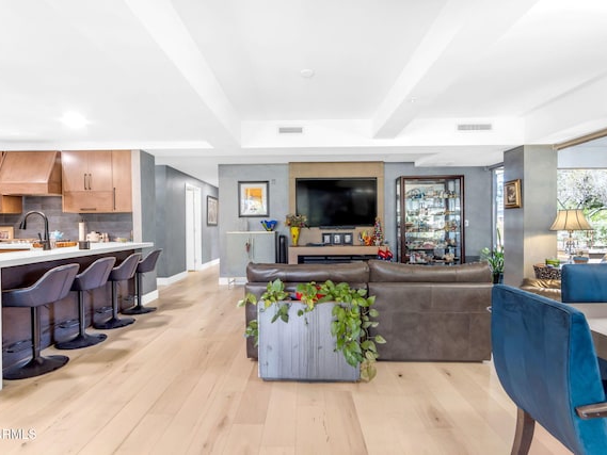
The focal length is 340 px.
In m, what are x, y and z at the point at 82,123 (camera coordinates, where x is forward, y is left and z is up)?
(4.08, 2.67, 1.26)

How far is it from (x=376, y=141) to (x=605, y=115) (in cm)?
242

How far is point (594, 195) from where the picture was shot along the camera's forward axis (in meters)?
6.36

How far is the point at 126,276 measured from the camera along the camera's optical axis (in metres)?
3.76

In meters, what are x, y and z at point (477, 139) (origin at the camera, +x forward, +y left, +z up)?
(4.68, -2.38, 1.21)

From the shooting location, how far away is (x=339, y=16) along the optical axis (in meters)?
2.33

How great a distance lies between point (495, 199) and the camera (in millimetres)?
6527

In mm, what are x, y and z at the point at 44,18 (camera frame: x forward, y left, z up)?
(2110, 1621, 1306)

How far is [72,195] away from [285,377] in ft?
14.6

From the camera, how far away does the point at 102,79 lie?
9.70 feet

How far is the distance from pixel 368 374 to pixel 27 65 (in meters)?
3.59

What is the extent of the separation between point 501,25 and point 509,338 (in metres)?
1.78

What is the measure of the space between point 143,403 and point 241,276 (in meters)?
4.03

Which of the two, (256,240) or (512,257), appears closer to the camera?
(512,257)

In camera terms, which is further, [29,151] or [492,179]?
[492,179]

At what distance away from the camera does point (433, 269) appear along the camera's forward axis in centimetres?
279

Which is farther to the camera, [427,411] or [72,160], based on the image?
[72,160]

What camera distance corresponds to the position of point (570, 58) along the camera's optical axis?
2.96 meters

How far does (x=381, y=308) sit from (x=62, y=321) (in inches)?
120

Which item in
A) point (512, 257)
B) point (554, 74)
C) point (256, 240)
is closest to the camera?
point (554, 74)

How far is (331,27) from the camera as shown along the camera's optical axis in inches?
96.7

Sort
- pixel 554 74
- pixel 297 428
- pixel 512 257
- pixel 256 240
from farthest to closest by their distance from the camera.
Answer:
pixel 256 240 > pixel 512 257 > pixel 554 74 > pixel 297 428

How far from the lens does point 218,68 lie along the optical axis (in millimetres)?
3064
